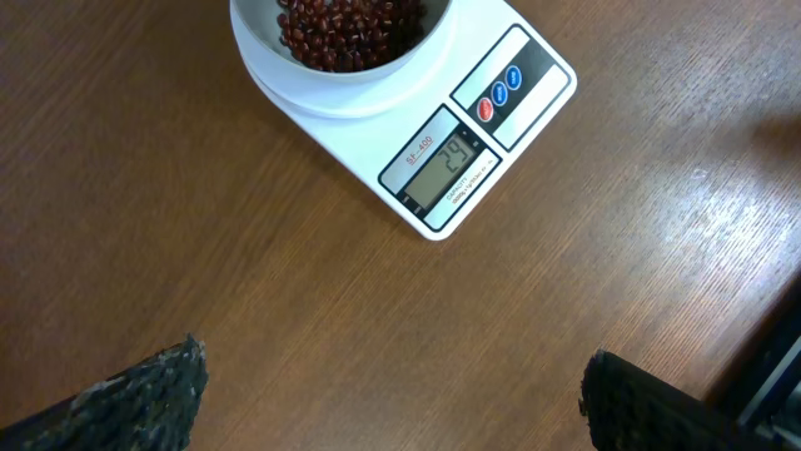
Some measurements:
1. Which horizontal and vertical shift centers the end effector on the white scale at pixel column 427, row 129? Use centimeters. Number only. Use signs: + is right and down.
[1.8, -1.1]
2. Advance the TCP 37 centimeters along its approach direction: would it remain short of the white scale at pixel column 427, row 129?
No.
